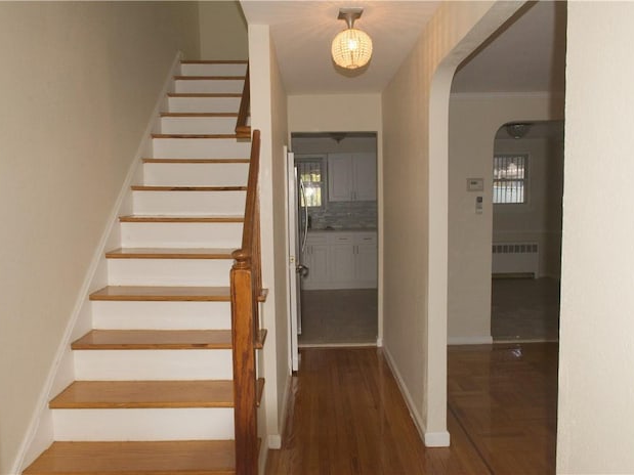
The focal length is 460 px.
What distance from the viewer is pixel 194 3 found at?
17.4 ft

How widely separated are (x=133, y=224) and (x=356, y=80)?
6.86ft

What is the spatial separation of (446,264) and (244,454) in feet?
4.82

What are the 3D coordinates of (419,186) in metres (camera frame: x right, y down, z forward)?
(0.63, -0.31, 2.82)

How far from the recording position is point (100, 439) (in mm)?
2107

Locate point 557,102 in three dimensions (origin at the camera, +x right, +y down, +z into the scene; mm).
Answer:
(2268, -1269, 4293)

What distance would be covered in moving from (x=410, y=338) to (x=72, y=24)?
8.98ft

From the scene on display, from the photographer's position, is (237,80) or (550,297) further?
(550,297)

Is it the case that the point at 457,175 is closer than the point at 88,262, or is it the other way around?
the point at 88,262

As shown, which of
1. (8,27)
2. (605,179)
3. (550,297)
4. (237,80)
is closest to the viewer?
(605,179)

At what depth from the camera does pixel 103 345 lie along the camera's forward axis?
2255mm

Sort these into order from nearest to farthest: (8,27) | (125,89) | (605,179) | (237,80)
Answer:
(605,179) < (8,27) < (125,89) < (237,80)

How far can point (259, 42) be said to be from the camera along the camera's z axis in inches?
99.2

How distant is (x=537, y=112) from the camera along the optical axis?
4.34 metres

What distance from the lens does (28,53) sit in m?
1.93

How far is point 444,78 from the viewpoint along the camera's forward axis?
7.95ft

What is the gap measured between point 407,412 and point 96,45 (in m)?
3.00

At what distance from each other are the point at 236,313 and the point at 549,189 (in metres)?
7.65

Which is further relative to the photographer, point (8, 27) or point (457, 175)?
point (457, 175)

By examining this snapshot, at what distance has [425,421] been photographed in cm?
271

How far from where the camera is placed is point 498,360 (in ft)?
13.2

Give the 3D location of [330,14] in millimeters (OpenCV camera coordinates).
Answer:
(70, -1166, 2388)

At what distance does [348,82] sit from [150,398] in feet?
9.37
